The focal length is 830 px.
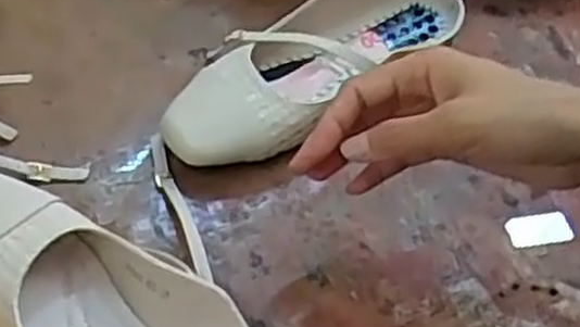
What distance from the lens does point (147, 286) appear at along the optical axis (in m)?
0.424

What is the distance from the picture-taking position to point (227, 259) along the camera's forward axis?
0.499m

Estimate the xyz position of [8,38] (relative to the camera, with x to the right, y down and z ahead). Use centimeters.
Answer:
(-19.9, -8.9, 57.0)

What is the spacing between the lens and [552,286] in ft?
1.710

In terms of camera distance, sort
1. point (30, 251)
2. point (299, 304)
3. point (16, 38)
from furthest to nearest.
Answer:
point (16, 38), point (299, 304), point (30, 251)

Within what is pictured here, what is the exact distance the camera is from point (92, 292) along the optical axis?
432mm

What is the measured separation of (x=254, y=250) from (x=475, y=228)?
0.458ft

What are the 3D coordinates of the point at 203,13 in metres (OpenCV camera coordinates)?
(-0.064, -0.111, 0.616)

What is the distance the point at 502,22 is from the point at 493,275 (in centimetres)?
21.2

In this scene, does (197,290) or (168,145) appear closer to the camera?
(197,290)

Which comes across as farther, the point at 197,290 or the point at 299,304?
the point at 299,304

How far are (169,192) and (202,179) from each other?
0.074ft

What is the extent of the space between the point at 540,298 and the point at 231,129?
20.6cm

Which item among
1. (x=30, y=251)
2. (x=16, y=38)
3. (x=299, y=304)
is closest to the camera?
(x=30, y=251)

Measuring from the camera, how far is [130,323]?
1.412 ft

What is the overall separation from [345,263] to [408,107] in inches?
4.66

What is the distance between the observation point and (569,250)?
0.540 m

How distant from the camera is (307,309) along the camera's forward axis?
1.603ft

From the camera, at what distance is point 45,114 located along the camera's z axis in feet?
1.773

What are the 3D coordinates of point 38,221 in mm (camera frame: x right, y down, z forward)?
(-127, 29, 411)

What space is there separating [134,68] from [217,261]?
16.6 centimetres

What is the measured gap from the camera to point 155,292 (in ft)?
1.388

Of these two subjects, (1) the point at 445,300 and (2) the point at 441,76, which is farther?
(1) the point at 445,300
